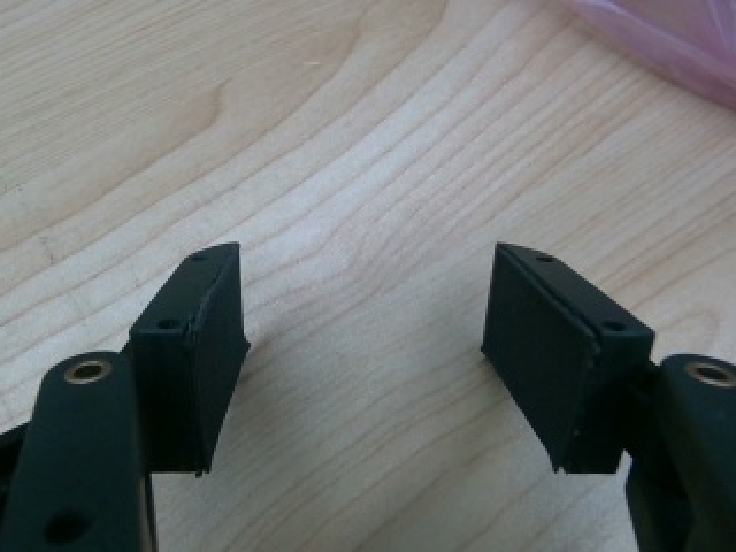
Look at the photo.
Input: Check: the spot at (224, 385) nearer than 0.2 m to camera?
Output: yes
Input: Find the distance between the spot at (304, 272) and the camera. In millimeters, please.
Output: I'd estimate 120 mm.
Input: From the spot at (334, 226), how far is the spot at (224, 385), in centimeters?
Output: About 5.6 cm apart.
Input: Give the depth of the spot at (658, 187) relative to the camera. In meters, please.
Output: That's 0.135 m.
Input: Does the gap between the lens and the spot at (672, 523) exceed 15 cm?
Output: no
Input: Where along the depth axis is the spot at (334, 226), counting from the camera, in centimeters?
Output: 12.7 cm, roughly.
